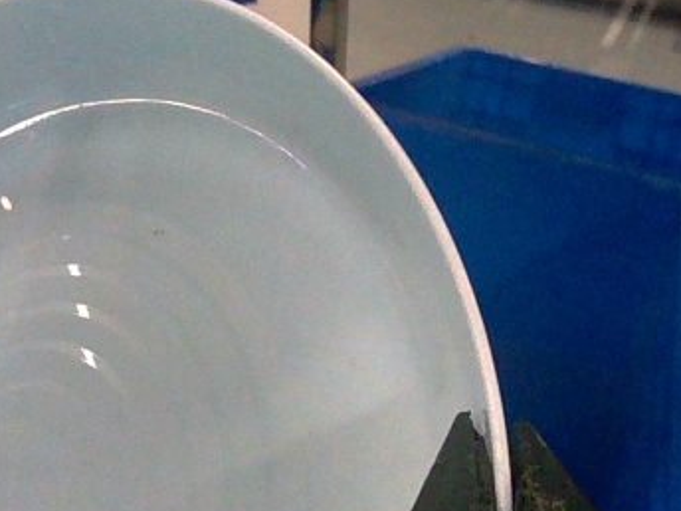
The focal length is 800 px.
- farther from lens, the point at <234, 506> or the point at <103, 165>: the point at <103, 165>
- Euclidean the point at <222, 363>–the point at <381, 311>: 31 millimeters
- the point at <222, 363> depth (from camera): 132 millimeters
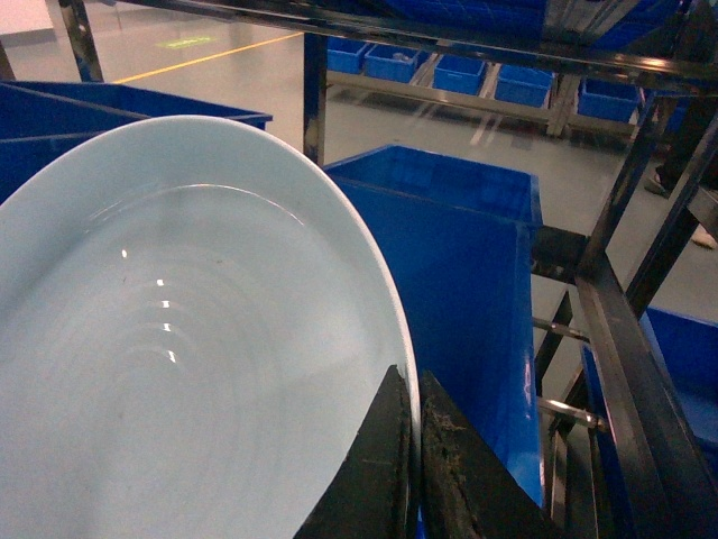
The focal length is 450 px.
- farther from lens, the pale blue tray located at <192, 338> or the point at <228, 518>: the pale blue tray located at <192, 338>
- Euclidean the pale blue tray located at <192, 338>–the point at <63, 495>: 55 millimeters
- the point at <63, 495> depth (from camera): 127 millimeters
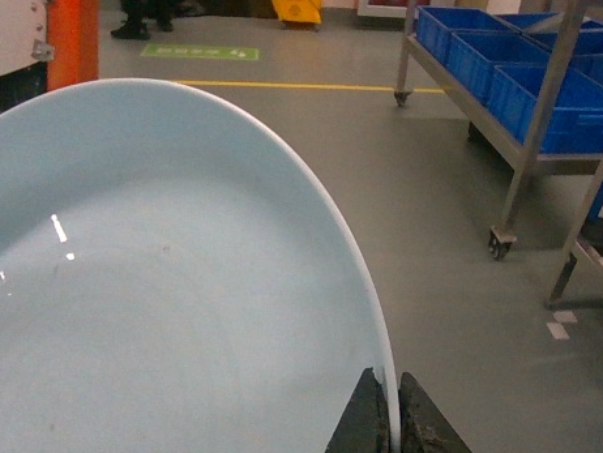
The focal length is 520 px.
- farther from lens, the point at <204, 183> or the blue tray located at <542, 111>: the blue tray located at <542, 111>
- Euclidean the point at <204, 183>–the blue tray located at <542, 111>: 1615 millimeters
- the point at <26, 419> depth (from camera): 139 millimeters
